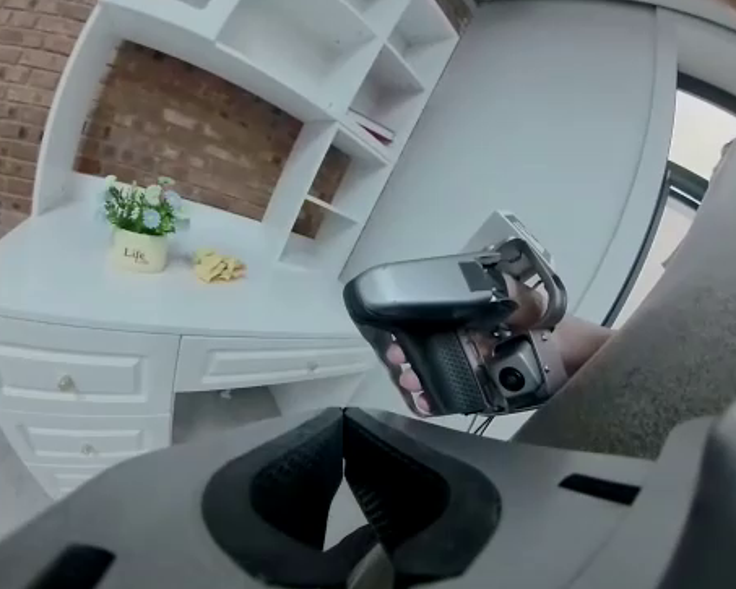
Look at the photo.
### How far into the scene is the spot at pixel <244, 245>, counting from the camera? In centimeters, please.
79.1 centimeters from the camera.

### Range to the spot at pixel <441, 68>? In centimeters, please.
76.3 centimeters, roughly.

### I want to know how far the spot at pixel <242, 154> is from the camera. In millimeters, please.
It's roughly 778 millimeters from the lens.

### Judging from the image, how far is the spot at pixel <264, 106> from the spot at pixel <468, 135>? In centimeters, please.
Close to 83.7 centimeters.

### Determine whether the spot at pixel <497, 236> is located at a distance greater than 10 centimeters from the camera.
Yes

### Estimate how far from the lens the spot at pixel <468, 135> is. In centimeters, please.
90.8 centimeters.

